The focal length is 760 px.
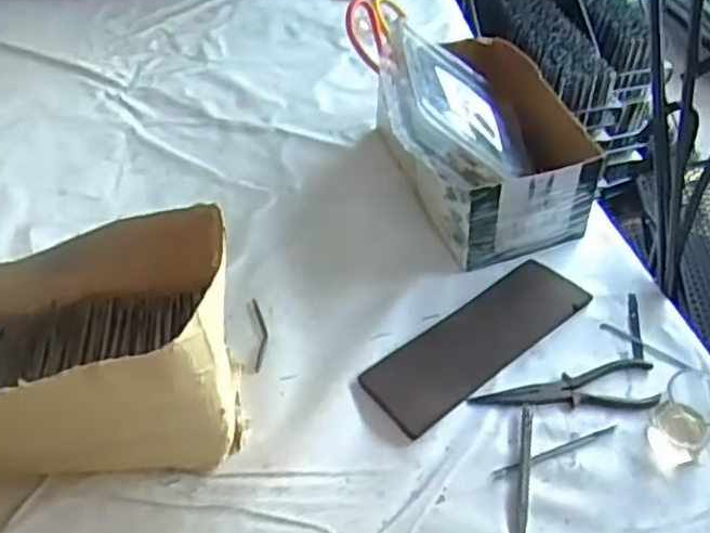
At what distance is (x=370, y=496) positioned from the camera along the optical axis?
67.3 centimetres

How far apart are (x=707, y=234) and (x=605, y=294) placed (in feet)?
1.303

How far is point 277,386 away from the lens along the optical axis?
0.745 meters

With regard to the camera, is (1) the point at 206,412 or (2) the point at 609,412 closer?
(1) the point at 206,412

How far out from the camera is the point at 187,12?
1194 mm

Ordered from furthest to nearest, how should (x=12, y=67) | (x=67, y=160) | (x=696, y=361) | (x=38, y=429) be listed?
(x=12, y=67) → (x=67, y=160) → (x=696, y=361) → (x=38, y=429)

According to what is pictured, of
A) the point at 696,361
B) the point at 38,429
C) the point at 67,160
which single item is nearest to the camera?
the point at 38,429

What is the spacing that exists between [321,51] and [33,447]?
71.4 centimetres

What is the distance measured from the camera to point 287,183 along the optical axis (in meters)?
0.935

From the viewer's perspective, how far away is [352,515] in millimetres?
663

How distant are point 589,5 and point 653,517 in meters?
1.126

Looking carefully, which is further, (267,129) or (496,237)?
(267,129)

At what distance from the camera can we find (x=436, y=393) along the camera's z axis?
28.56 inches

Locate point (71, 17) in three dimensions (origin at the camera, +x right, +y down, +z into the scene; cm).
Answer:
(-42.2, -37.4, 116.9)

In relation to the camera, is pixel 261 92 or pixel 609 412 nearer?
pixel 609 412

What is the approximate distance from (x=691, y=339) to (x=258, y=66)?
69.5 centimetres

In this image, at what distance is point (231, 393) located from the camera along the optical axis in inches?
28.83

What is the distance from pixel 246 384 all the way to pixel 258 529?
149 millimetres

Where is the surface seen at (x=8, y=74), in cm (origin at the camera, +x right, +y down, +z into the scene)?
(-46.6, -26.1, 106.5)

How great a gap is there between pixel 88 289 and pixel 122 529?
21.0 cm

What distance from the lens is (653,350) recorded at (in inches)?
30.66

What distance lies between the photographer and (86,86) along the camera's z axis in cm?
106.0

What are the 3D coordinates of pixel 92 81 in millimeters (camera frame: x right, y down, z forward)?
(-357, -254, 1069)
